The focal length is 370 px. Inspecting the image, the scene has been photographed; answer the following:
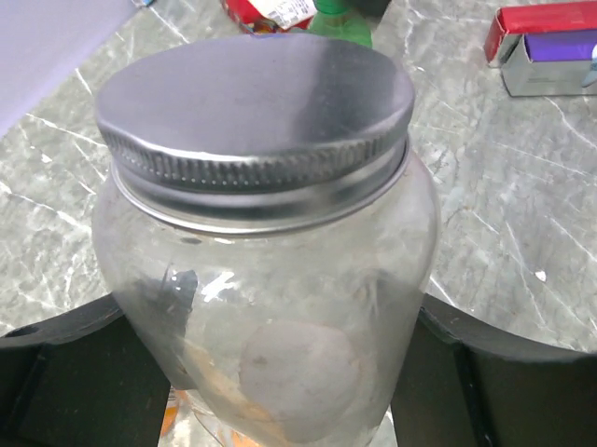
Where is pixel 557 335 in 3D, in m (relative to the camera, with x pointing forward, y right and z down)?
(0.299, 0.215, 0.091)

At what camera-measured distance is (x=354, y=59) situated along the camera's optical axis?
0.07 metres

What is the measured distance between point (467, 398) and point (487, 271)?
299 mm

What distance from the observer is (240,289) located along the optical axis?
0.06 metres

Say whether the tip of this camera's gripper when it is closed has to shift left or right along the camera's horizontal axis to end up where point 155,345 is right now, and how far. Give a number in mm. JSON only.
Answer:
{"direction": "left", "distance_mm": 27}

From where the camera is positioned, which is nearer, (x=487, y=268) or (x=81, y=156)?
(x=487, y=268)

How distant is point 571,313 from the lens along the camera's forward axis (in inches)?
11.97

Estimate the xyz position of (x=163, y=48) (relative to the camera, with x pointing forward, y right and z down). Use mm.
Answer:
(508, -188, -249)

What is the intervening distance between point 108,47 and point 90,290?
1.198ft

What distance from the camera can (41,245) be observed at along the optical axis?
16.08 inches

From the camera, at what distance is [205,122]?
0.05 meters

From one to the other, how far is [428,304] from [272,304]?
55 mm

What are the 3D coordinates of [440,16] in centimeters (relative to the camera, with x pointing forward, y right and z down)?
(45.8, 18.2, -26.6)

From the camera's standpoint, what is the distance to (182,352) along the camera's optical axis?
0.249 ft

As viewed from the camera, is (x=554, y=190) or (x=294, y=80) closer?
(x=294, y=80)

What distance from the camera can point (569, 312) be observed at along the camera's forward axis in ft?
1.00

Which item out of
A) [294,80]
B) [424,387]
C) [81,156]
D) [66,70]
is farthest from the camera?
[66,70]

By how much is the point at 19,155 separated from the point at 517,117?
0.60m

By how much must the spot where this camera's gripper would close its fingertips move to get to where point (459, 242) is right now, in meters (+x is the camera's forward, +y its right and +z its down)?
(0.192, 0.158, -0.002)

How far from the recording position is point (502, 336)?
0.08 m

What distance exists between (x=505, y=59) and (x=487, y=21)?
80 millimetres

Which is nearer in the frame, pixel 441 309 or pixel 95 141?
pixel 441 309

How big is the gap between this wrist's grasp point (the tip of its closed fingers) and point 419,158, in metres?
0.28

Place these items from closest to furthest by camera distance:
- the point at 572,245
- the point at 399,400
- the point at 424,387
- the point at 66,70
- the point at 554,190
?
the point at 424,387, the point at 399,400, the point at 572,245, the point at 554,190, the point at 66,70

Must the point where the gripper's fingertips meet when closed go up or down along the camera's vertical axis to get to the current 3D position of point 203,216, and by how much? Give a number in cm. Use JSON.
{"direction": "up", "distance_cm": 1.9}

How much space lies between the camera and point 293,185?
0.165 feet

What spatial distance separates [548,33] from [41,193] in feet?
1.93
